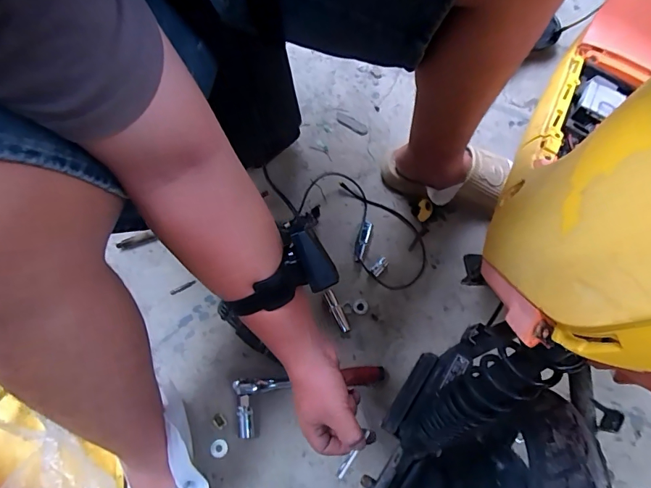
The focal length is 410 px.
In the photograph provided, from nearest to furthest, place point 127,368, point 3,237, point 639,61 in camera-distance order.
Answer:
point 3,237, point 127,368, point 639,61

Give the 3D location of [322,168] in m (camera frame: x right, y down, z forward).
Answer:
(-0.006, -0.148, 0.818)

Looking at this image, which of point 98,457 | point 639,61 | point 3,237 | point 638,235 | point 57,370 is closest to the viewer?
point 638,235

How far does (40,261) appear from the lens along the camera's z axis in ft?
0.87

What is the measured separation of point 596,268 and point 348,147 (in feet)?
2.14

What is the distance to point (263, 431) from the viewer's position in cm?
64.0

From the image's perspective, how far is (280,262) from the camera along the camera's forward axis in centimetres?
41.4

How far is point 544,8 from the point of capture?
41.6 centimetres

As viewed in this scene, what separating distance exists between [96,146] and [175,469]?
1.435 ft

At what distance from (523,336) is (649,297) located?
3.96 inches

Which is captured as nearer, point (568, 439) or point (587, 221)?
point (587, 221)

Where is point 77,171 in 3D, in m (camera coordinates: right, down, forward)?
(-0.175, -0.051, 0.291)

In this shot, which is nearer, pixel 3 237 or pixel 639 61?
pixel 3 237

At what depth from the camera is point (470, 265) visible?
64.0 cm

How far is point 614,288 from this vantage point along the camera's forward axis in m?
0.21

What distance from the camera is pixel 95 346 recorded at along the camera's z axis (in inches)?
13.81

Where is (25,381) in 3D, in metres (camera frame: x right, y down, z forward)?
(-0.250, 0.116, 0.334)

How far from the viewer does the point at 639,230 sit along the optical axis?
0.21 m

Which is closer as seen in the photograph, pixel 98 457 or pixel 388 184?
pixel 98 457

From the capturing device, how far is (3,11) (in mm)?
215

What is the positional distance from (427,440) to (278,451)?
0.32 m

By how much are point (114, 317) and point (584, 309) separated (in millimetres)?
377

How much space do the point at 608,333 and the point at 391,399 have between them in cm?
49.5
